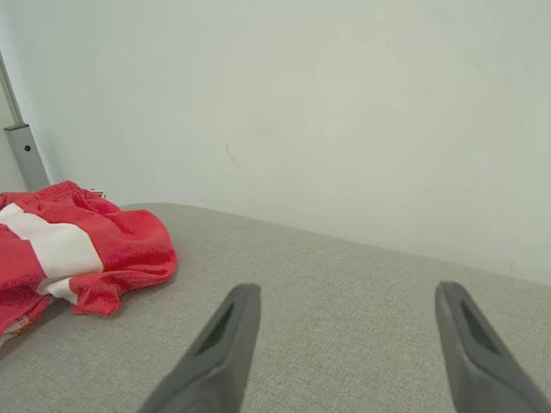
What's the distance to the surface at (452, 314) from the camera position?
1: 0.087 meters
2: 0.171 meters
1
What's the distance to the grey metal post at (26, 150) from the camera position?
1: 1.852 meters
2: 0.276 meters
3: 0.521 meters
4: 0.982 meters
4
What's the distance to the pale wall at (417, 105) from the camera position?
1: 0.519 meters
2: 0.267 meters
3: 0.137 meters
1
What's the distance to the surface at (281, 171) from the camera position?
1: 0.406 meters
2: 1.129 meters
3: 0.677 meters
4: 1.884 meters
3
